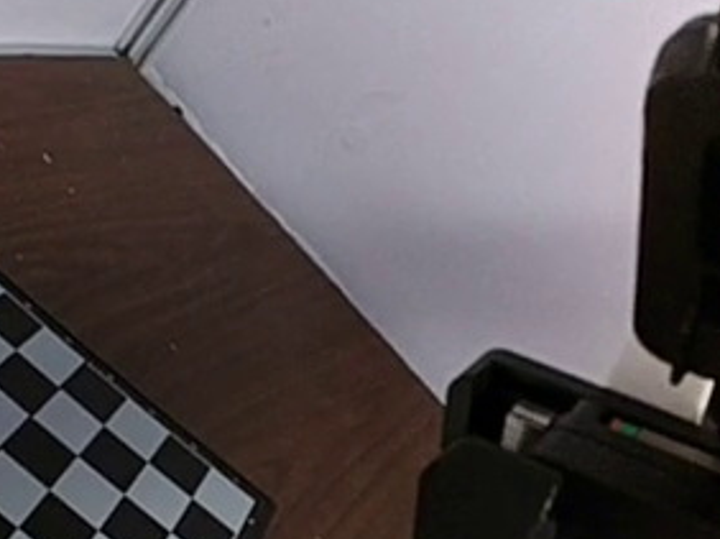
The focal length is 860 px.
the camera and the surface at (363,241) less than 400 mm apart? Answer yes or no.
No

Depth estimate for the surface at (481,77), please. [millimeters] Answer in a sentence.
The z-distance from the camera to the surface at (481,77) is 776 mm.

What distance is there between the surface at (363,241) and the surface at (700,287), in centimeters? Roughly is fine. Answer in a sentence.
The 3D distance between the surface at (363,241) and the surface at (700,287) comes to 75 cm.

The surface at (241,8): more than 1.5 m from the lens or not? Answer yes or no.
No

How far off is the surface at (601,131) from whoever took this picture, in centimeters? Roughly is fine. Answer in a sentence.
The estimated depth of the surface at (601,131) from the camera is 74 cm.

